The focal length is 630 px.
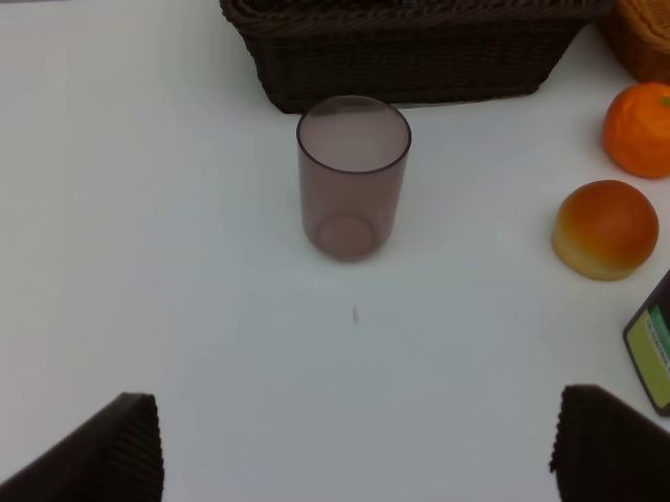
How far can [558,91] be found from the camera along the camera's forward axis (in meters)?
0.557

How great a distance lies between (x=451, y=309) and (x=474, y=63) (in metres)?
0.205

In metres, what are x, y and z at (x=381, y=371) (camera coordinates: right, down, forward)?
(0.025, 0.071, 0.386)

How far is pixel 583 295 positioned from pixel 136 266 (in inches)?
11.80

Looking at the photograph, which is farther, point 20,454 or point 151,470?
point 20,454

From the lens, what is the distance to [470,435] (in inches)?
14.34

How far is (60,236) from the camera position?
1.435ft

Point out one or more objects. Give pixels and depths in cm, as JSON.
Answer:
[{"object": "cup", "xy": [353, 174], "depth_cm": 35.2}, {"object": "reddish-orange fruit", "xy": [641, 131], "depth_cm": 47.0}, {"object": "pump bottle", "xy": [651, 350], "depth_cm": 36.6}]

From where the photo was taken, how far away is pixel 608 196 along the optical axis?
0.410 metres

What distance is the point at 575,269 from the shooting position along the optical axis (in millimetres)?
439

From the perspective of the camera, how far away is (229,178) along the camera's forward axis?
18.84 inches

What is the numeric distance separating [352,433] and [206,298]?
0.424 ft

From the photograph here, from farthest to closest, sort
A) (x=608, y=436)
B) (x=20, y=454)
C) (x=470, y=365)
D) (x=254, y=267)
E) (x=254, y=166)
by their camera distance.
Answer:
(x=254, y=166), (x=254, y=267), (x=470, y=365), (x=20, y=454), (x=608, y=436)

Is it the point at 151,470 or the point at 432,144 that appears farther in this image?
the point at 432,144

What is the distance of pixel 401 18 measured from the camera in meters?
0.443

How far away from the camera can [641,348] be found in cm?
37.7

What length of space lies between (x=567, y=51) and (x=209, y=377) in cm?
44.3

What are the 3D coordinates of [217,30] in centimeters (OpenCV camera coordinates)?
(-11.3, -20.6, 58.5)
